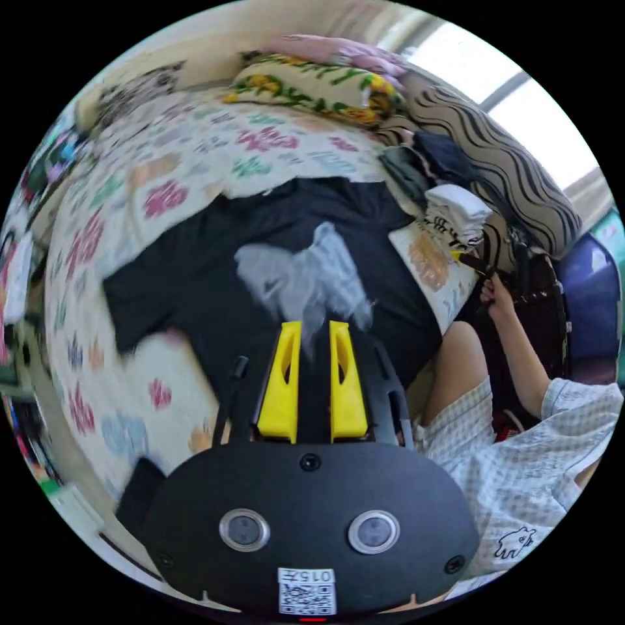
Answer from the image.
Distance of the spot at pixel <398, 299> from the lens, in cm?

49.6

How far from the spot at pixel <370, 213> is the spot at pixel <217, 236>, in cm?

47.4

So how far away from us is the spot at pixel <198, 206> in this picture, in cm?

39.4

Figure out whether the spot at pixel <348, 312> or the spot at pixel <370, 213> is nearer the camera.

spot at pixel <348, 312>

